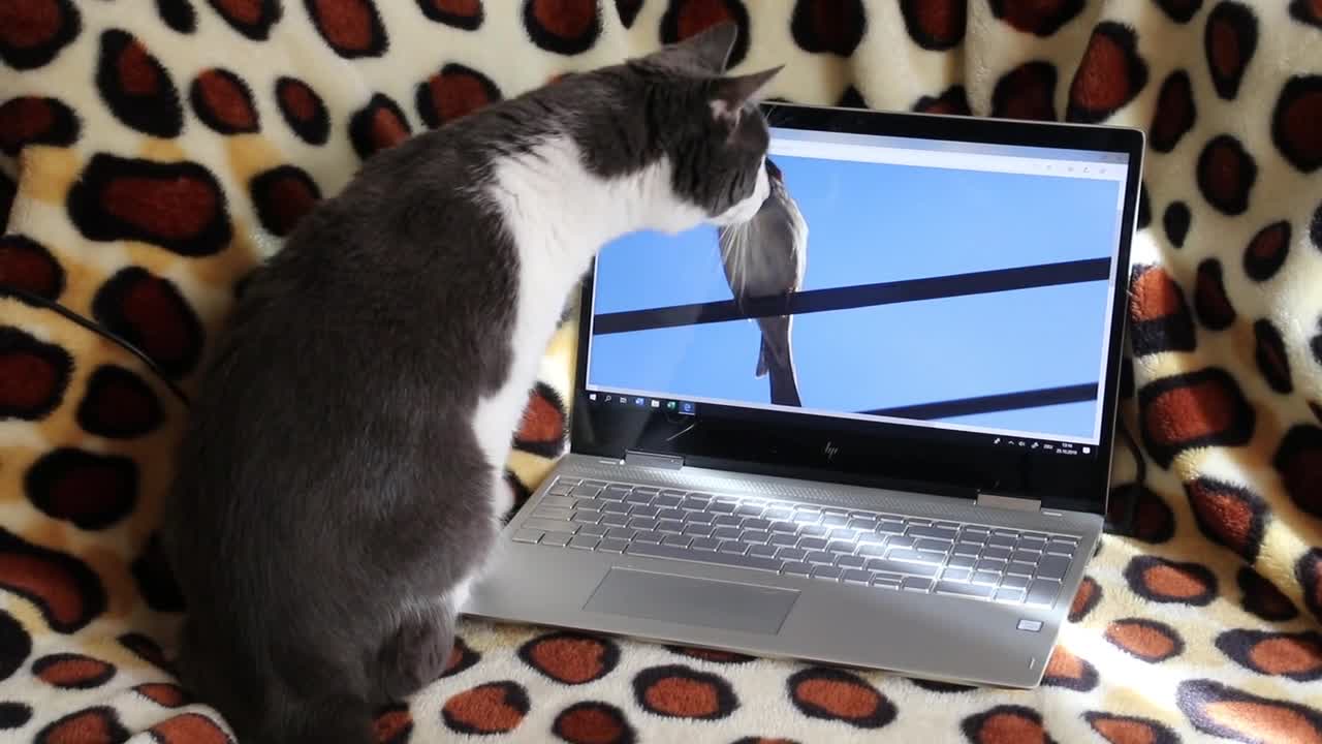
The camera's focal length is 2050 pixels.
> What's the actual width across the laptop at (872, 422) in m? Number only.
0.36
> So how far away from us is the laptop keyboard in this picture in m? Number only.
1.31
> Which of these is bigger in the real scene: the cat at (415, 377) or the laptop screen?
cat
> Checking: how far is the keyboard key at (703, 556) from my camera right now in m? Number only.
1.30
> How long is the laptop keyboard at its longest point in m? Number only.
0.34
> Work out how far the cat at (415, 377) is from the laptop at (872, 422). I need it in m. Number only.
0.33
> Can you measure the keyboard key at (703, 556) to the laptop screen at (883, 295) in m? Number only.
0.21
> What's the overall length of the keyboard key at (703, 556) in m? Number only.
0.10
